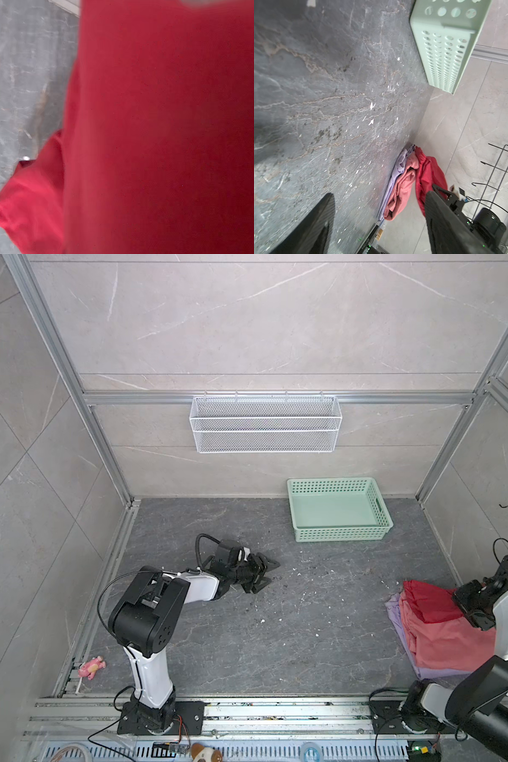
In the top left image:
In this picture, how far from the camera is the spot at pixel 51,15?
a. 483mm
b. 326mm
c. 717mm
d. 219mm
d
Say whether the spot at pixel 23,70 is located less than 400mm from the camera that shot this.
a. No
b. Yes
b
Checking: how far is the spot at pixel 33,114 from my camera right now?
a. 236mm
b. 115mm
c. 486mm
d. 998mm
a
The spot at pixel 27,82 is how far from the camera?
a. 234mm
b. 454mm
a
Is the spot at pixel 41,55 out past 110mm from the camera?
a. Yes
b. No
a
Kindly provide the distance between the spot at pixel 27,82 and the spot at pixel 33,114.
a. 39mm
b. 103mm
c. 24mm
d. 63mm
a
